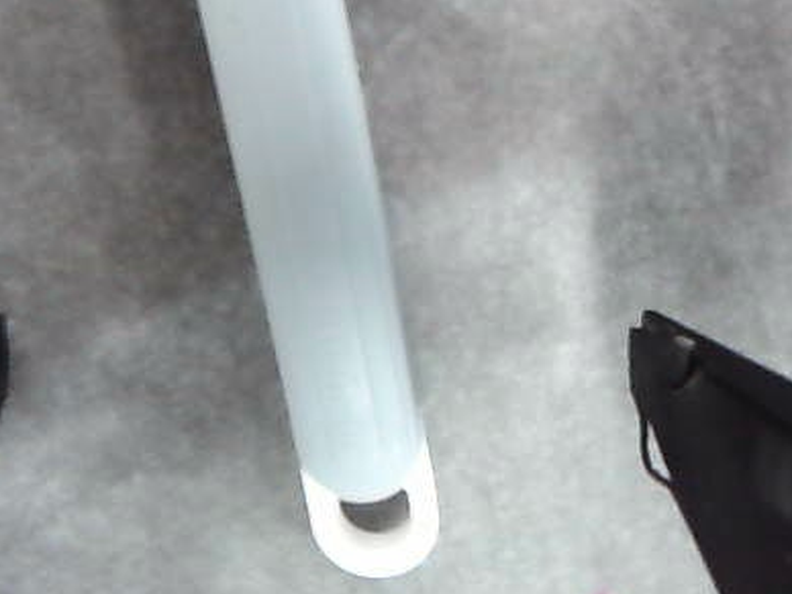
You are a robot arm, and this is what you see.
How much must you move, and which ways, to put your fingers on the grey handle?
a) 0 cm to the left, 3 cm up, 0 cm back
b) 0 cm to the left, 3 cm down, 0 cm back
a) 0 cm to the left, 3 cm up, 0 cm back
